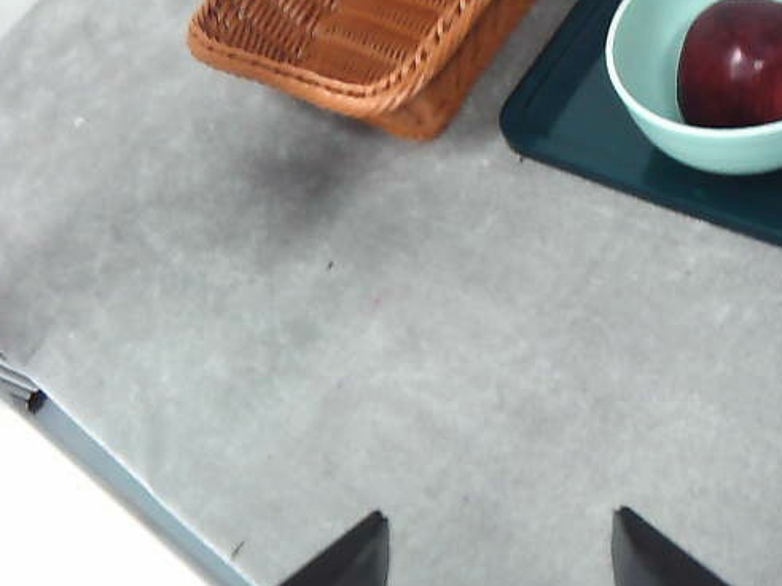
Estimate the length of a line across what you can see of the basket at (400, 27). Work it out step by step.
Physical span ≈ 17.4 cm
Opposite edges: (199, 59), (491, 59)
Span in pixels = 491 - 199 = 292 px
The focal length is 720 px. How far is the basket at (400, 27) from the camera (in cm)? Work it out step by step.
Distance from the camera = focal length × physical span / span in pixels = 720 × 17.4 / 292 = 42.9 cm
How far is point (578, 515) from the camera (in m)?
0.30
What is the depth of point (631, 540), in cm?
10.7
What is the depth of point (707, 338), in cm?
31.4
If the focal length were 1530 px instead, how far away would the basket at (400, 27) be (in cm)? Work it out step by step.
Distance from the camera = focal length × physical span / span in pixels = 1530 × 17.4 / 292 = 91.2 cm
